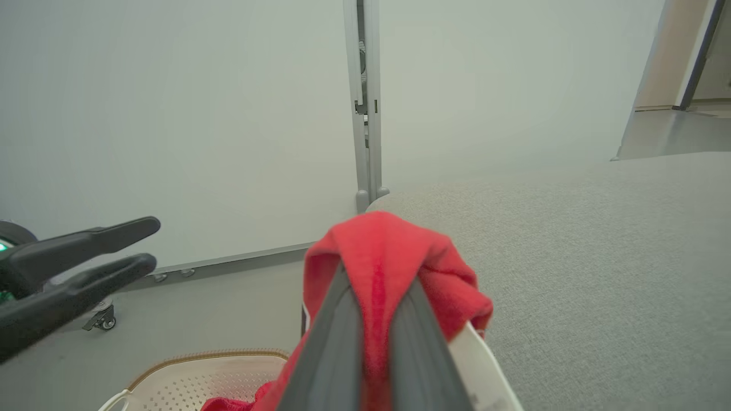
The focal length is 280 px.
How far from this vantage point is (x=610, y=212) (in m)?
0.414

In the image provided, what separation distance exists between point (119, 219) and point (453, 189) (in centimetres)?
86.4

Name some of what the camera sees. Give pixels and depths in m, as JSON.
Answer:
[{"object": "seat", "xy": [571, 257], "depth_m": 0.337}]

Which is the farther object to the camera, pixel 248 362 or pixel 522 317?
pixel 248 362

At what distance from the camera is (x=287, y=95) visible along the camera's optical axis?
27.92 inches

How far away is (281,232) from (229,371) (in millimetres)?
434

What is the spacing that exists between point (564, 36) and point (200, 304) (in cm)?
130.4

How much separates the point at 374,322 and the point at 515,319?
26.8 cm

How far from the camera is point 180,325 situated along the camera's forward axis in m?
0.736

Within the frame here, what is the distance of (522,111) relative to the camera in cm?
85.6

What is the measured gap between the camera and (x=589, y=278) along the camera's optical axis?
12.01 inches

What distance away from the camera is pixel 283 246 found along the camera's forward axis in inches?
35.24

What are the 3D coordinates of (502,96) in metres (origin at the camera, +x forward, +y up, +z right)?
(0.822, 0.326, 0.412)

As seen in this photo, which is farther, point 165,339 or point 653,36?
point 653,36

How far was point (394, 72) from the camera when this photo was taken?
0.736 m

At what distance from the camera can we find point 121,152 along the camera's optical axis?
680mm

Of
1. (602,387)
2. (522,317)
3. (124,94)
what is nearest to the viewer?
(602,387)

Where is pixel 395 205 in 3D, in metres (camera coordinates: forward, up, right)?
(0.531, 0.001, 0.059)
